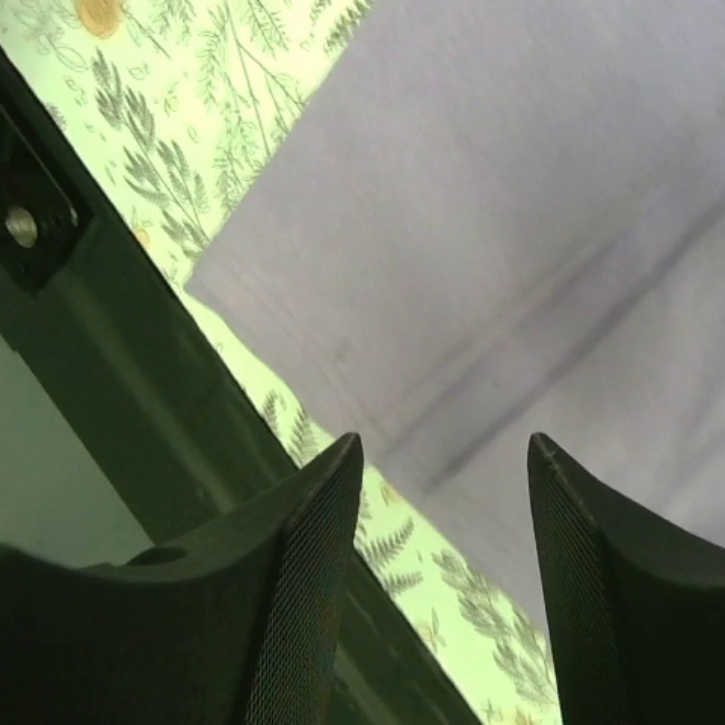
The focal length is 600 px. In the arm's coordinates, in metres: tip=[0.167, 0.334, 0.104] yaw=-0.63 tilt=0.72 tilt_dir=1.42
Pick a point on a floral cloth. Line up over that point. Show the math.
Floral cloth: at (174, 97)
Where the gripper would land: (534, 365)
Error right in the image ≈ -0.165 m
Error up in the image ≈ 0.107 m
Image right, in the arm's axes = (cos(yaw), sin(yaw)) = (cos(-0.63), sin(-0.63)) = (0.808, -0.589)
Image up, in the arm's axes = (-sin(yaw), cos(yaw)) = (0.589, 0.808)
Move = error right * image right + error up * image up = -0.165 * (0.808, -0.589) + 0.107 * (0.589, 0.808) = (-0.070, 0.184) m
Goal = tip + move = (0.167, 0.334) + (-0.070, 0.184) = (0.097, 0.518) m
Length of the move = sqrt((-0.070)^2 + 0.184^2) = 0.197 m
Lined up already (within 0.02 m)? 0.197 >= 0.02, so no
